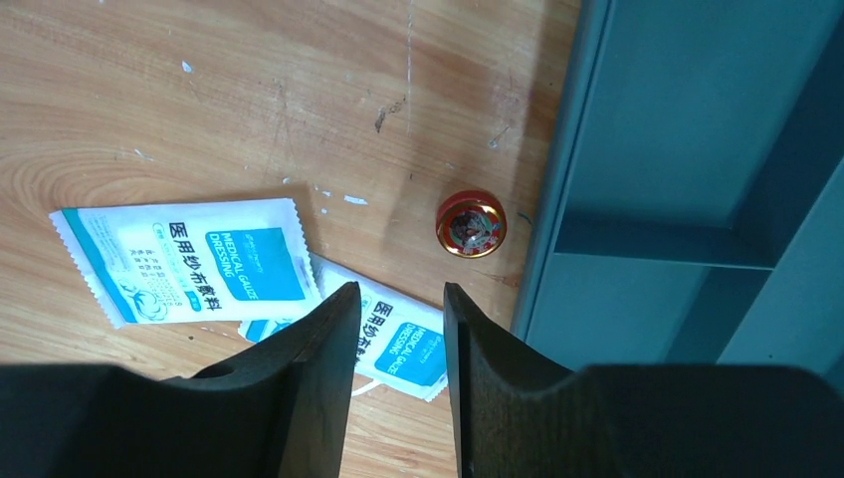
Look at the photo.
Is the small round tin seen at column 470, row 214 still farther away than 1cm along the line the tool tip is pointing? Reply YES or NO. YES
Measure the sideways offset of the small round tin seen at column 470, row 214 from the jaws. 2.4cm to the right
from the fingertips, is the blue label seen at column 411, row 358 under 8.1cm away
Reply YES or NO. YES
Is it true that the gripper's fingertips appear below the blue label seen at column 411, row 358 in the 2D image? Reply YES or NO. NO
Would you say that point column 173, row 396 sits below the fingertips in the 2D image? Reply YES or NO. YES
